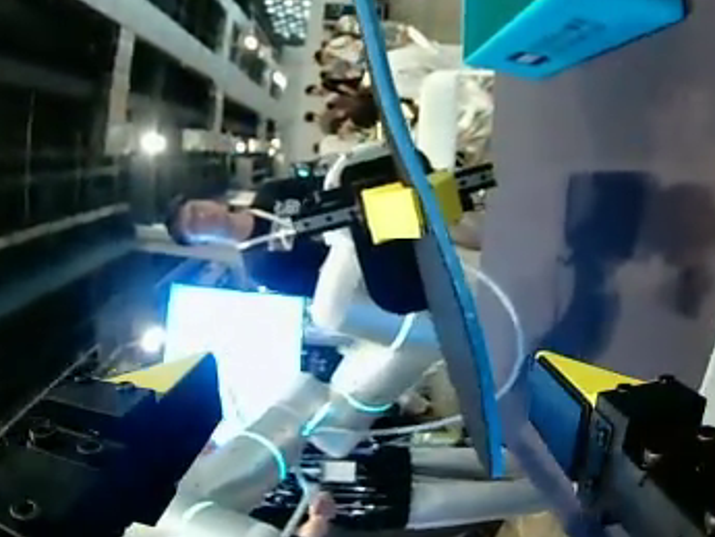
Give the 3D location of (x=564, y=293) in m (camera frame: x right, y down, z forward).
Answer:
(0.294, 0.043, 0.575)

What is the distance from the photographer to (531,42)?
466 millimetres

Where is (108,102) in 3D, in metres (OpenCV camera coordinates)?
(-3.573, -2.197, 5.133)

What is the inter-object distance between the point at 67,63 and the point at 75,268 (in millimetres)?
2690

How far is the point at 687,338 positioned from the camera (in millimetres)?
325

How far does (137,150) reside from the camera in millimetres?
5942

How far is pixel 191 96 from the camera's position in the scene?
22.390ft

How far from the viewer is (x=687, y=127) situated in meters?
0.318

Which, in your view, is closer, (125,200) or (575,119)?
(575,119)

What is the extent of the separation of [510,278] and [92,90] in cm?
602.7

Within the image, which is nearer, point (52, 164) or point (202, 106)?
point (52, 164)

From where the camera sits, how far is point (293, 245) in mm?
1595

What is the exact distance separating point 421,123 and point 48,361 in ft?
18.043

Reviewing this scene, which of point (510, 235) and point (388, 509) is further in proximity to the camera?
point (388, 509)

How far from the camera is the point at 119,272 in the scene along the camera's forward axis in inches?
234.28

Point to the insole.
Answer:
(425, 262)

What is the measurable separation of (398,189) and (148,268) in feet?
23.530

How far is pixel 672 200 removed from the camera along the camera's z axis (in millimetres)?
351
